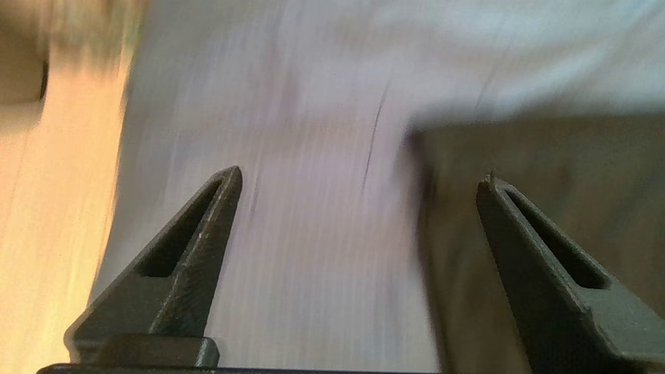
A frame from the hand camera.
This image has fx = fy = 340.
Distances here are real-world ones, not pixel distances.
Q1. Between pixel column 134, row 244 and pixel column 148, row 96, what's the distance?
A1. My estimate is 96 mm.

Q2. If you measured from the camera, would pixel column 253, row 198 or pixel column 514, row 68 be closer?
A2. Pixel column 253, row 198 sits closer.

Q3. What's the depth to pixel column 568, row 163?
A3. 241 mm from the camera.

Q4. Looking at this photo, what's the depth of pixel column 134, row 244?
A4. Around 200 mm.

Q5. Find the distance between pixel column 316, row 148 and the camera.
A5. Somewhere near 223 mm.

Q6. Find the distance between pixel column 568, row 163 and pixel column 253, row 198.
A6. Approximately 222 mm.

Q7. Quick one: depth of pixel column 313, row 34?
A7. Its depth is about 235 mm.

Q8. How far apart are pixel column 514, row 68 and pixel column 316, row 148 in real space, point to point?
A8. Somewhere around 161 mm.

